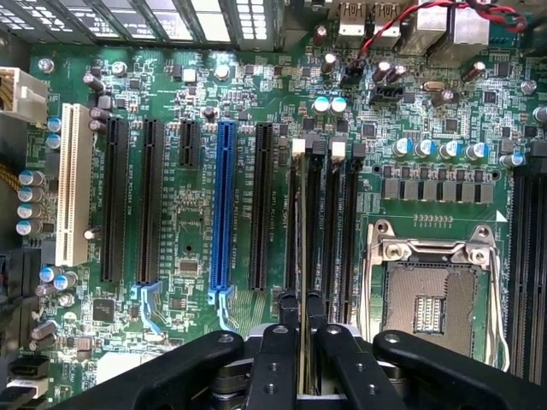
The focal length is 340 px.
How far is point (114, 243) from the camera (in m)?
0.180
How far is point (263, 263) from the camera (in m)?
0.181
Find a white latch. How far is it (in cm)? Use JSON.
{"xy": [299, 147], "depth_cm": 17.1}
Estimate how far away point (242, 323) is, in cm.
18.8
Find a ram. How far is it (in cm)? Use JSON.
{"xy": [304, 221], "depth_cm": 18.3}
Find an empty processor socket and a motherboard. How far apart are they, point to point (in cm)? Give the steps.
Empty processor socket: at (432, 299), depth ≈ 18.4 cm
Motherboard: at (180, 214), depth ≈ 18.9 cm
Offset across the image ≈ 14.7 cm
Depth offset = 18.9 - 18.4 = 0.5 cm
Distance = sqrt(offset across the image^2 + depth offset^2) = sqrt(14.7^2 + 0.5^2) = 14.7 cm
